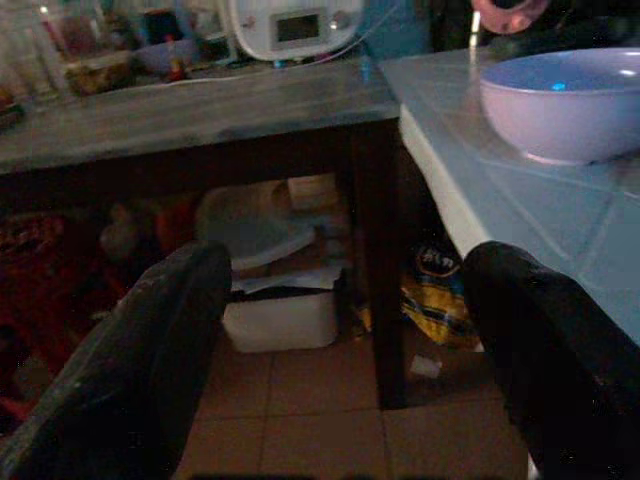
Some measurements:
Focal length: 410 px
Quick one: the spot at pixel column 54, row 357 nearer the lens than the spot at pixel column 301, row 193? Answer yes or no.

Yes.

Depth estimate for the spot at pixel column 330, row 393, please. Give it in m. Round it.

0.95 m.

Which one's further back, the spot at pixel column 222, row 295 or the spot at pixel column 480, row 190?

The spot at pixel column 480, row 190.

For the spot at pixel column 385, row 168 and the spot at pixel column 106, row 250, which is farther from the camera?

The spot at pixel column 106, row 250.

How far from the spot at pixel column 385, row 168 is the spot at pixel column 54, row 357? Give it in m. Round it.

0.82 m.

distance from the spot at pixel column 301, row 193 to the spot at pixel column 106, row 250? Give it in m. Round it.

0.52 m.

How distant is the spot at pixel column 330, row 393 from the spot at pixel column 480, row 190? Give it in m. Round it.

0.78 m.

